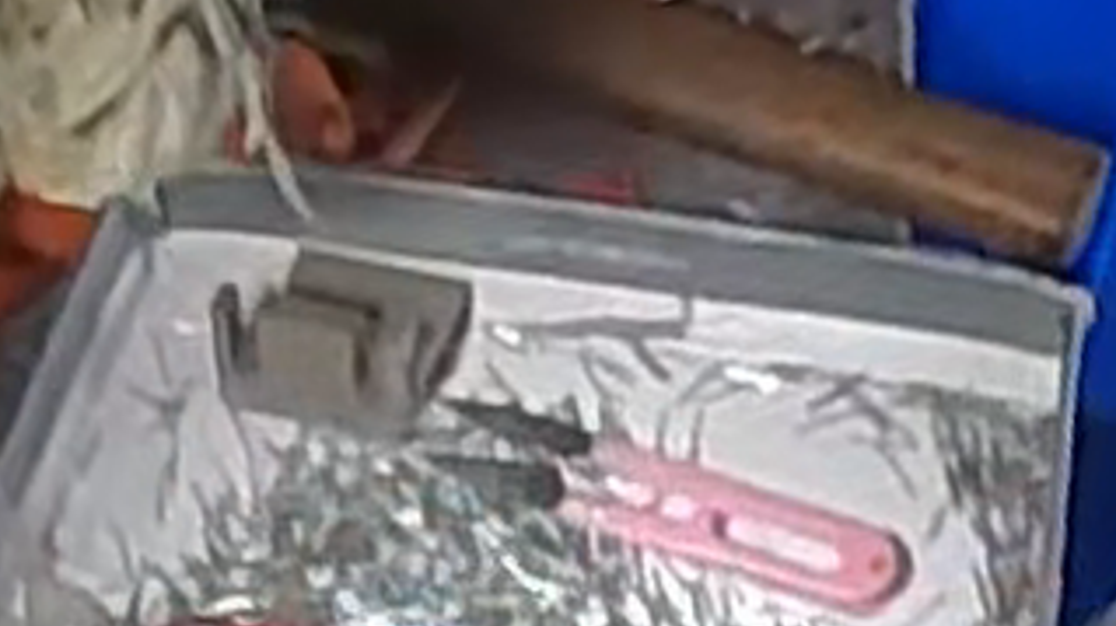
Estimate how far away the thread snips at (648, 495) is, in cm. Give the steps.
Endpoints: (443, 430), (907, 590)
True size ≈ 10.1 cm
Size in the image = √((907 - 443)² + (590 - 430)²) = 491 px
Focal length ≈ 2570 px
Depth = focal length · true size / size in the image = 2570 · 10.1 / 491 = 52.9 cm
